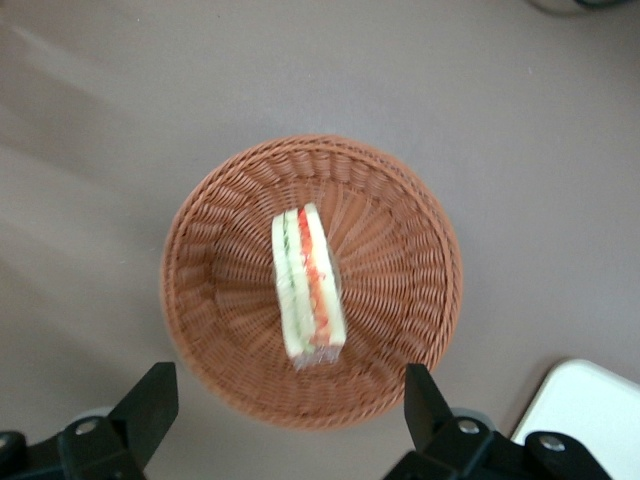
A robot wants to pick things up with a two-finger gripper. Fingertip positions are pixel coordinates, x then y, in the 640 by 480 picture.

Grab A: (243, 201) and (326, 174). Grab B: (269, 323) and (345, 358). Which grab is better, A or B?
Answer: B

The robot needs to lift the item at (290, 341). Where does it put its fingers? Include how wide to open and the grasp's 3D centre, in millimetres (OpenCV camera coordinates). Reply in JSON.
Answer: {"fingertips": [[259, 306], [357, 280]], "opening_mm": 87, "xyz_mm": [-13, 42, 336]}

